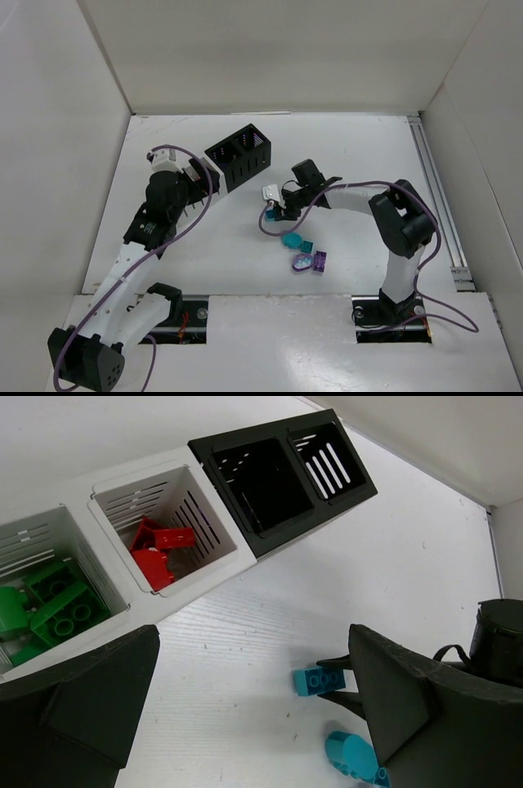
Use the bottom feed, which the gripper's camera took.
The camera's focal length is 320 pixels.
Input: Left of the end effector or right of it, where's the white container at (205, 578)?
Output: left
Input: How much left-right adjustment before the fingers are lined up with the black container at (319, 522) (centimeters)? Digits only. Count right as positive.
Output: 5.8
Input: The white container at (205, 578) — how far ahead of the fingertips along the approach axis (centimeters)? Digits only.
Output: 7.3
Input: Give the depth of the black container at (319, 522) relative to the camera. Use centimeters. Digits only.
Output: 29.9
